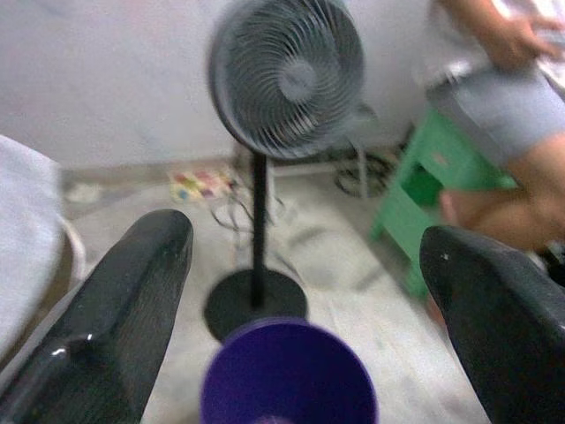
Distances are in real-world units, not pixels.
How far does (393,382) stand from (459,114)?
65.7 centimetres

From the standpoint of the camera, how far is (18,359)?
0.054 m

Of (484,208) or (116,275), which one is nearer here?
(116,275)

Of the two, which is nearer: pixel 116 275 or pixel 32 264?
pixel 116 275

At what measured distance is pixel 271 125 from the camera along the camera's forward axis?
586 millimetres

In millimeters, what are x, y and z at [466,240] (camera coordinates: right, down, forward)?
(42, 6, 83)

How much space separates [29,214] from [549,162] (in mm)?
821

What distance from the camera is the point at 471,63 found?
0.776m

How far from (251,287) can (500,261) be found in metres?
0.898

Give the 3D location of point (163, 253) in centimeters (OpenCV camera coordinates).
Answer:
(-2.6, 0.8, 7.6)

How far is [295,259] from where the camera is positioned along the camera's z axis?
115.8 cm

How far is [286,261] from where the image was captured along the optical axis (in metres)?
1.146

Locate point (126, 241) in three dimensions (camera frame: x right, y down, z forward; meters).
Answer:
(-0.035, 0.006, 0.078)

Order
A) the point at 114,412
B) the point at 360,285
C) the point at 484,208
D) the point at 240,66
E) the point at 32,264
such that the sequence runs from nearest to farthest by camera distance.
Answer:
the point at 114,412 → the point at 32,264 → the point at 240,66 → the point at 484,208 → the point at 360,285

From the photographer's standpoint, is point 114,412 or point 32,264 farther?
point 32,264

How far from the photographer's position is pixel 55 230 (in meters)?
0.296

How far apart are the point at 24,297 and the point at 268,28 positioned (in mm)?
452

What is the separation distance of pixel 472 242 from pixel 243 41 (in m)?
0.511

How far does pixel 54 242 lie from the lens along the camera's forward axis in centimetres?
28.8

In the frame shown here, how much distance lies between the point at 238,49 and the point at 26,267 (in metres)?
0.396

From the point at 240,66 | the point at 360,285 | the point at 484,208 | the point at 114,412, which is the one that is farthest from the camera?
the point at 360,285

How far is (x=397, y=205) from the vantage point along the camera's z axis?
112.4 centimetres

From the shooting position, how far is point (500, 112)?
740 millimetres
